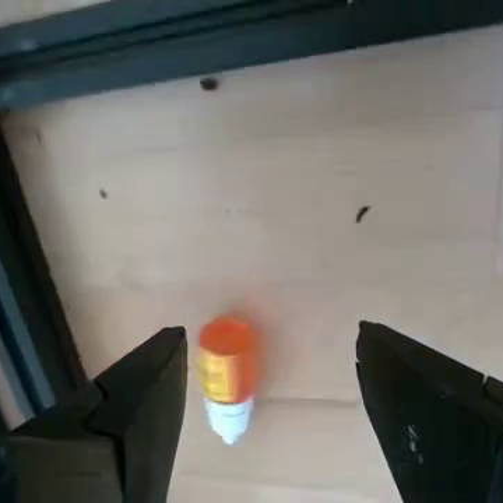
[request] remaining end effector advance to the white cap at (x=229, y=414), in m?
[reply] Around 0.030m to go.
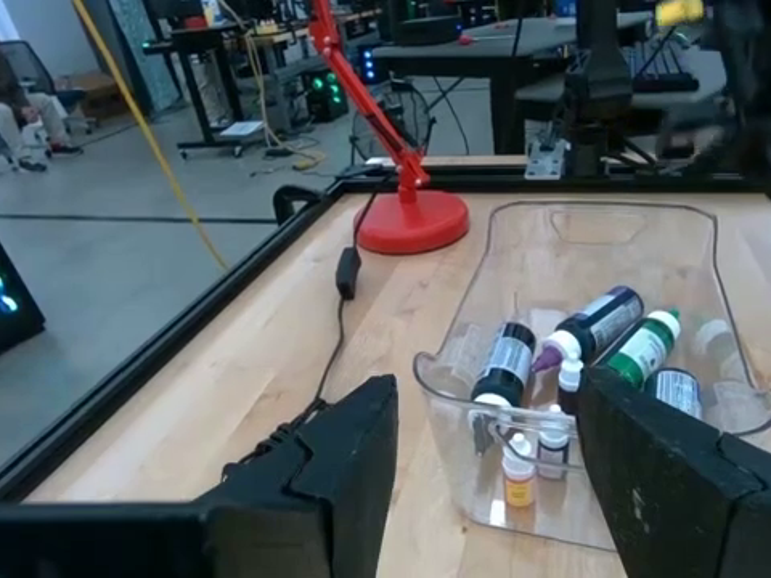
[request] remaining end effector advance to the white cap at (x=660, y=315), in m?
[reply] Around 0.273m to go.
